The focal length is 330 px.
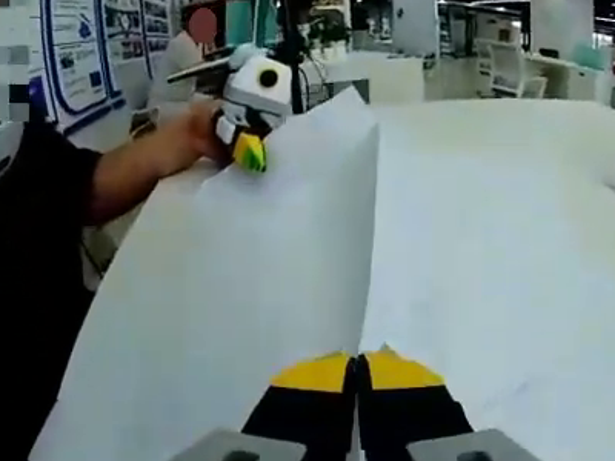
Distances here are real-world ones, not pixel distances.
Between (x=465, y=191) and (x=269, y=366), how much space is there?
10.04 inches

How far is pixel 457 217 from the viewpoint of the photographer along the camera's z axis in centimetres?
26.9

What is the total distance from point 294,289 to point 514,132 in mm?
458

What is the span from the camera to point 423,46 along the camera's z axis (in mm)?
2197

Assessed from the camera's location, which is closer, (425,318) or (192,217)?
(425,318)

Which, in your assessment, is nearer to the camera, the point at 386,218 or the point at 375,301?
the point at 375,301

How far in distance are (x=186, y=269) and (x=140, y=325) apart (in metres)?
0.065

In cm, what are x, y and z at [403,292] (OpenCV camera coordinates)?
(6.3, 4.2, 20.6)

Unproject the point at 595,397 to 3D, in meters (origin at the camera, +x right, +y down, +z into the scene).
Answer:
(0.148, 0.097, 0.104)

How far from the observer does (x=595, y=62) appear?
2.350 metres

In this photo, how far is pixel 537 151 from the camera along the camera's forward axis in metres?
0.373

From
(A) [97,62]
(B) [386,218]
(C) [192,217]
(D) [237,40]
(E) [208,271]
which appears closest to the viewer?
(E) [208,271]

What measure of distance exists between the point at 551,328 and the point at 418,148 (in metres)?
0.320

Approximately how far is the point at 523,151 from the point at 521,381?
370mm

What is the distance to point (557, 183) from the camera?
289mm

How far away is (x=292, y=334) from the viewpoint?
0.191 metres

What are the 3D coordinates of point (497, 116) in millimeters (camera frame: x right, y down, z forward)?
(374, -228, 535)

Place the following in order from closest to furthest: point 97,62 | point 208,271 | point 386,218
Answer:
1. point 208,271
2. point 386,218
3. point 97,62

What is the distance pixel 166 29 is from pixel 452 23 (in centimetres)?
465.5

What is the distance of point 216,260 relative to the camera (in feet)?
0.872

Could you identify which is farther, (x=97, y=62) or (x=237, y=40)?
(x=97, y=62)

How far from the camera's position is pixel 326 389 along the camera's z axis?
0.085 meters

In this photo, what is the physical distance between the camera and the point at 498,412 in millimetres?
122
